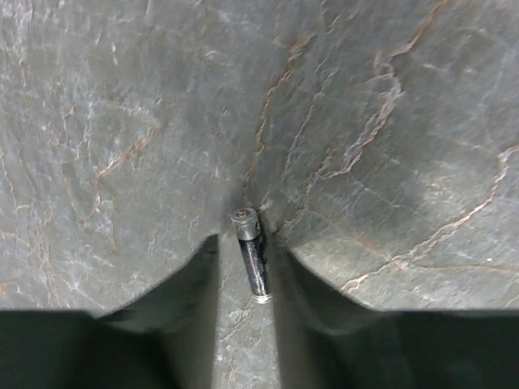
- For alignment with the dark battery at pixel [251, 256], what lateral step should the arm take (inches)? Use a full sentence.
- To line the gripper up with the dark battery at pixel [251, 256], it needs to move 0.1 inches right.
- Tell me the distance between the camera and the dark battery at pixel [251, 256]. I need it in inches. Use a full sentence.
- In this image, the depth of the dark battery at pixel [251, 256] is roughly 6.0 inches.
